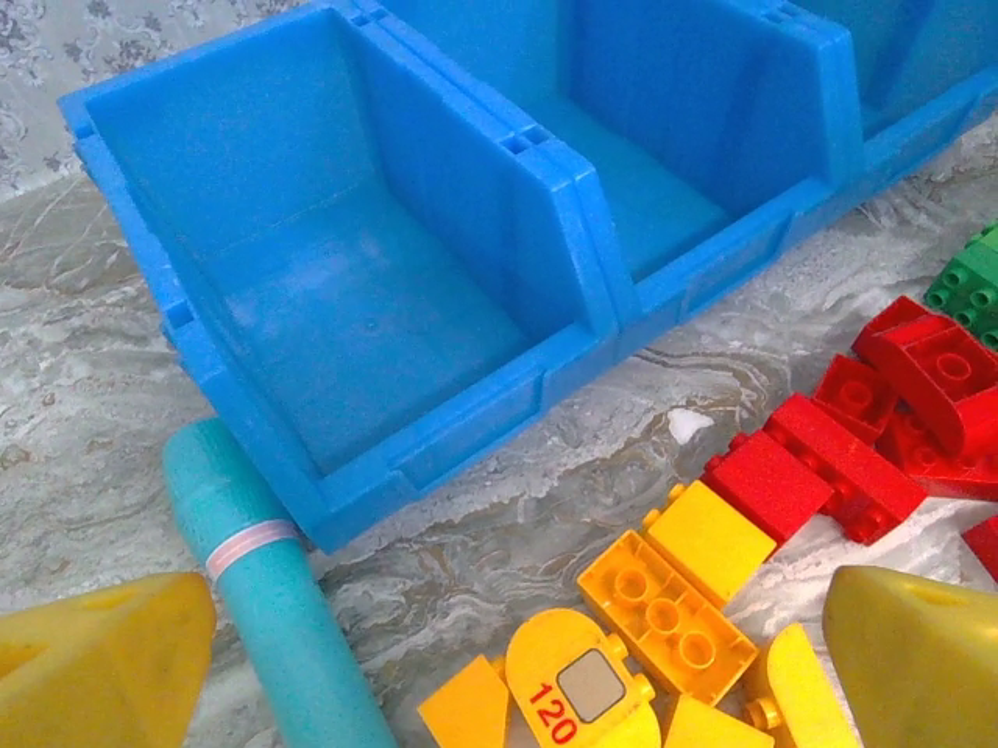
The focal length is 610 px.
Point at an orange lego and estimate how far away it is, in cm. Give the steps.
Location: (677, 635)
Endpoints: (633, 653), (696, 591)
Span in pixels = √((696 - 633)² + (653 - 591)²) = 88 px
Physical span ≈ 3.4 cm
Distance from the camera = focal length · physical span / span in pixels = 610 · 3.4 / 88 = 23.6 cm
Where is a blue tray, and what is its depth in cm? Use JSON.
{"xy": [407, 217], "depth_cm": 38.5}
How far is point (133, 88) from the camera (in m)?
0.29
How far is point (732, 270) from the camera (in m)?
0.30
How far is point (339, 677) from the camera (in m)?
0.22
